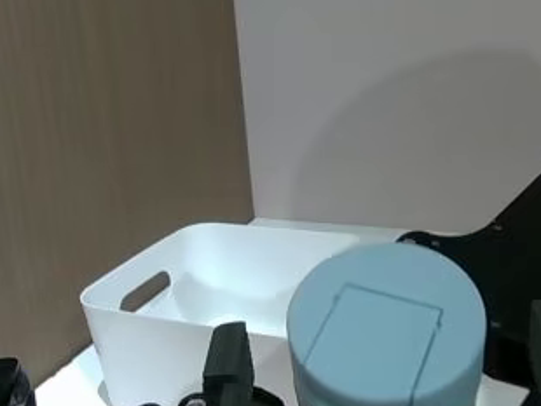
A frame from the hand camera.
(1) What is the distance between the camera and the spot at (173,185) (inches)? Just the number.
Solution: 35
(2) Can you measure the spot at (70,58) to the spot at (531,199) (inches)? Just the number.
Solution: 22
(3) Quick one: depth of the spot at (273,304) (inches)? Just the number.
Solution: 30
(4) Camera distance of the spot at (11,18) (inches)? Just the number.
Solution: 25
(5) Need depth of the spot at (531,199) from the camera. (Unit: inches) Just the number.
Solution: 10
(6) Find the distance between the spot at (152,384) and the camera. (Unit: inches) Just the number.
Solution: 24
(7) Is the spot at (70,58) nearer to the camera than the spot at (344,89), or the other way round?
Solution: spot at (70,58)
